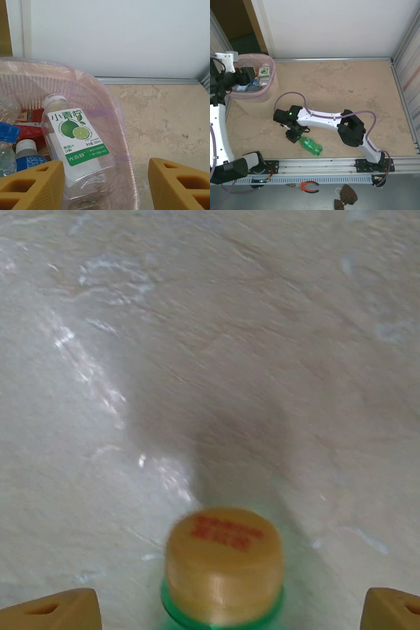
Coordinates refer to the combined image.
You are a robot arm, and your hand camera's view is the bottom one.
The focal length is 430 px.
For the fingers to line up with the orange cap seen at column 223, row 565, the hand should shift 0.2 cm left.
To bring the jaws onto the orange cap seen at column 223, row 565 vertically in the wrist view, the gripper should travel 0.5 cm up.
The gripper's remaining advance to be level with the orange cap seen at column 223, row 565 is 0.8 cm.
